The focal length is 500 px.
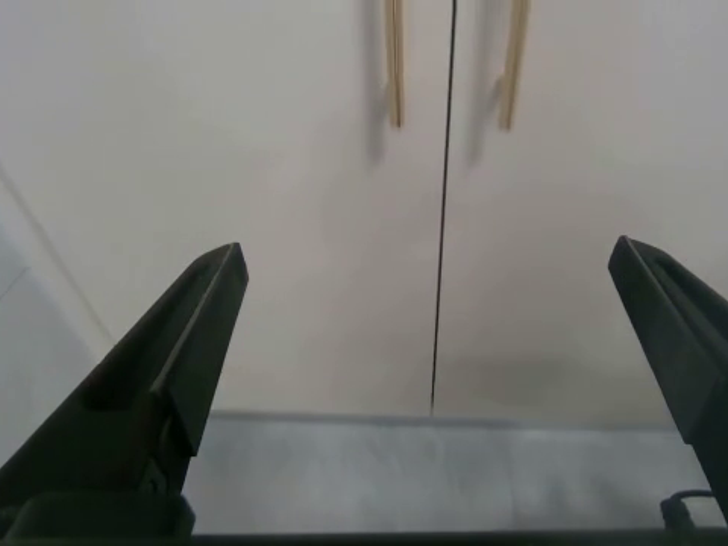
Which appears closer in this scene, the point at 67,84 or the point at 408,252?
the point at 67,84

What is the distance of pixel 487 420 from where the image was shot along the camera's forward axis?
78.2 centimetres

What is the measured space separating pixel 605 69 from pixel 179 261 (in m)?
0.40

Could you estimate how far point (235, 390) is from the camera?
64.4 cm

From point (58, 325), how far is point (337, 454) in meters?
0.43

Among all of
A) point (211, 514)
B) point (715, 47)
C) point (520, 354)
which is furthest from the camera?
point (211, 514)

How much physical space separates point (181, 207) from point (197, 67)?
5.09 inches

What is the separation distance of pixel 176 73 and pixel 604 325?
1.545 ft

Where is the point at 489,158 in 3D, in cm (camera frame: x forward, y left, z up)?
(38.7, -9.9, 9.0)

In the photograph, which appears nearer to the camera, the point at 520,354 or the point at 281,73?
the point at 281,73

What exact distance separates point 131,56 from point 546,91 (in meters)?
0.29

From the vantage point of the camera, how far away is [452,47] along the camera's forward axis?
0.33m

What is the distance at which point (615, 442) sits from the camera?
0.76 meters

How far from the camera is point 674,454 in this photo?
0.73 meters

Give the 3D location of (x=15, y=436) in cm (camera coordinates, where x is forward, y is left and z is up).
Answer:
(50.7, 34.5, -16.2)

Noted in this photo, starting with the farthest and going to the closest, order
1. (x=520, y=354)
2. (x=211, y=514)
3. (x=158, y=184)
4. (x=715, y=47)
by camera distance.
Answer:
(x=211, y=514)
(x=520, y=354)
(x=158, y=184)
(x=715, y=47)

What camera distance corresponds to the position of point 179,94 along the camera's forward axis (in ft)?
1.20

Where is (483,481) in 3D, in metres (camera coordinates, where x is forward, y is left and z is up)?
(0.729, -0.179, -0.313)

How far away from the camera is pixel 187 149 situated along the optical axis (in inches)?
15.59

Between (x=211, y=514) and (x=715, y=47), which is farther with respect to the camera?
(x=211, y=514)

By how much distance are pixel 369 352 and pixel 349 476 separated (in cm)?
27.7

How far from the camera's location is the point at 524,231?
43.8 cm

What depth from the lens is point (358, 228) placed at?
0.45 metres
